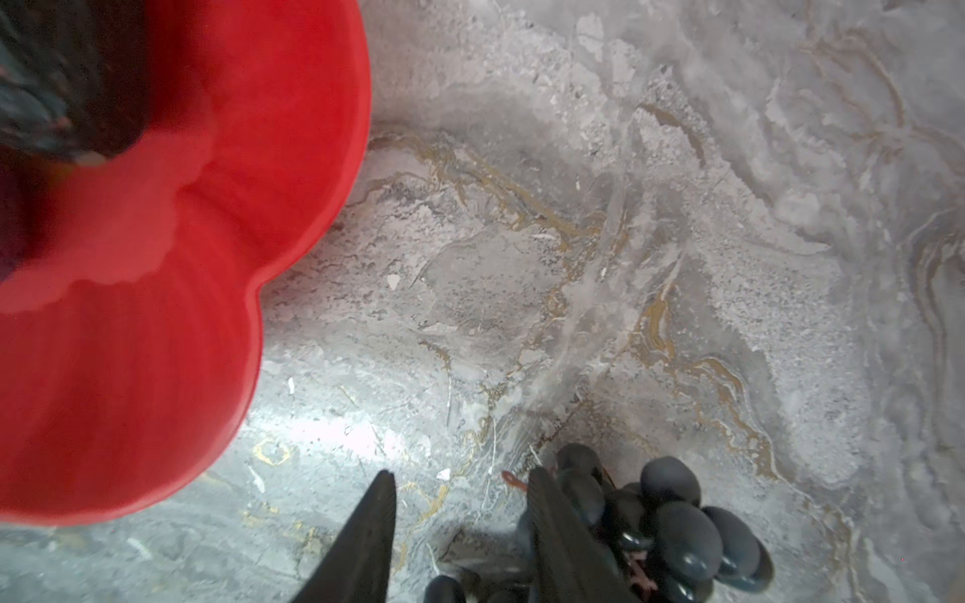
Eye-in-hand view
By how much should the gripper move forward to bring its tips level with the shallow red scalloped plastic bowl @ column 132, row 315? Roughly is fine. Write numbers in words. four centimetres
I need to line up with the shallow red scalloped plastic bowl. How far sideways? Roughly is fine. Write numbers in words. left: eleven centimetres
